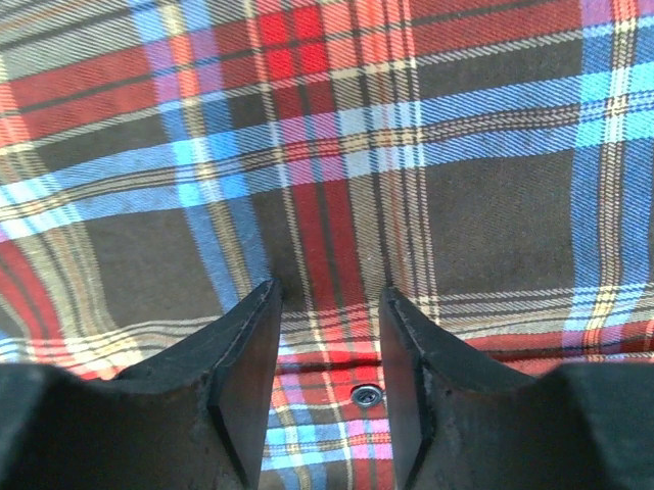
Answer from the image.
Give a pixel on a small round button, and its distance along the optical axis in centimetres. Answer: 368,394, 16.9 centimeters
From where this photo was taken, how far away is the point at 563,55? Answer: around 11.2 centimeters
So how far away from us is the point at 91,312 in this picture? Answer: around 16.5 centimeters
